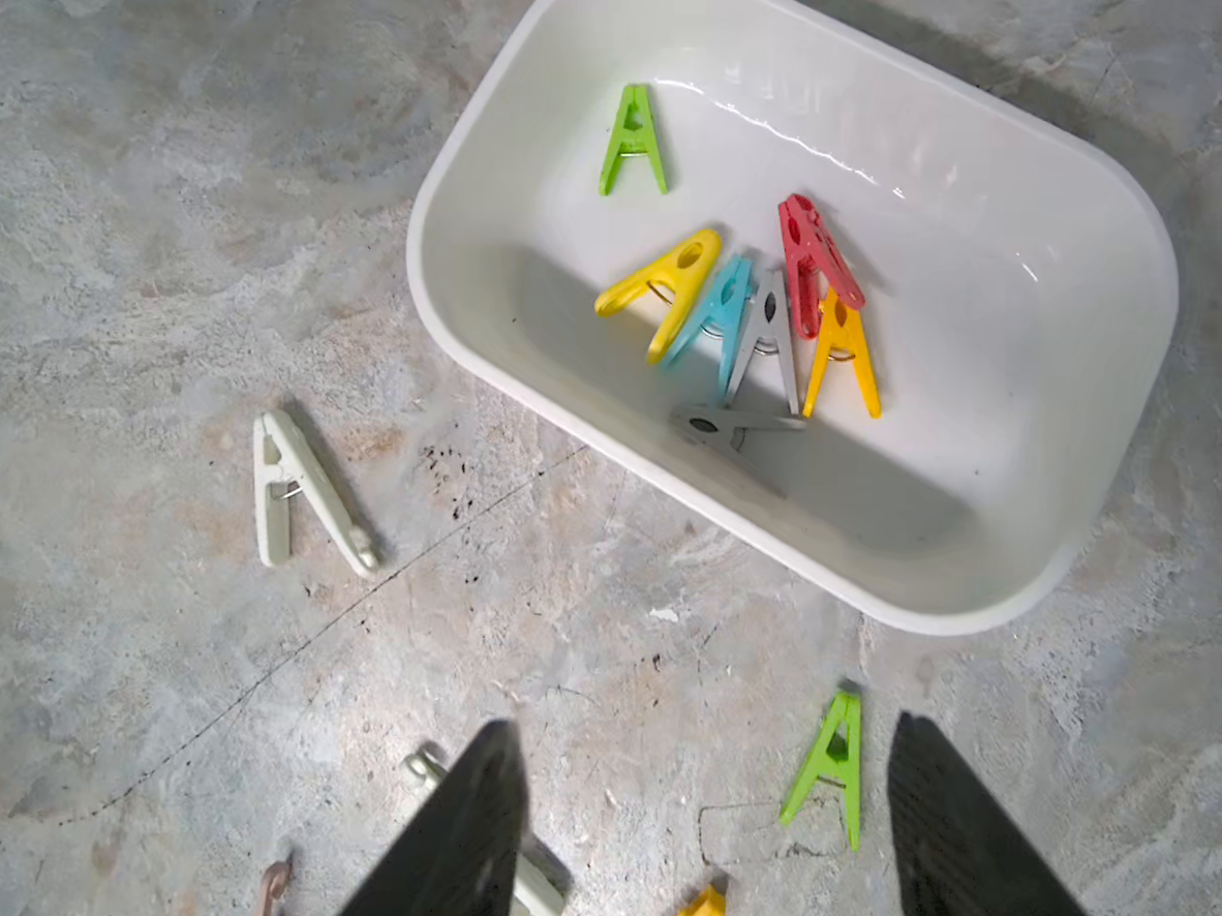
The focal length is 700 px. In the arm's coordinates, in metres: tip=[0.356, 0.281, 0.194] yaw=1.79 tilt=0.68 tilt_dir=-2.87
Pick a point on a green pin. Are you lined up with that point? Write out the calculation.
Green pin: pixel (848, 716)
Going straight down, the gripper lands at: (714, 607)
Error right in the image ≈ 0.051 m
Error up in the image ≈ -0.035 m
Image right, in the arm's axes = (cos(yaw), sin(yaw)) = (cos(1.79), sin(1.79)) = (-0.217, 0.976)
Image up, in the arm's axes = (-sin(yaw), cos(yaw)) = (-0.976, -0.217)
Move = error right × image right + error up × image up = 0.051 × (-0.217, 0.976) + (-0.035) × (-0.976, -0.217) = (0.023, 0.057) m
New position = tip + move = (0.356, 0.281) + (0.023, 0.057) = (0.379, 0.338) m
Length of the move = √(0.023² + 0.057²) = 0.061 m
Lined up (within 0.02 m)? 0.061 ≥ 0.02, so no
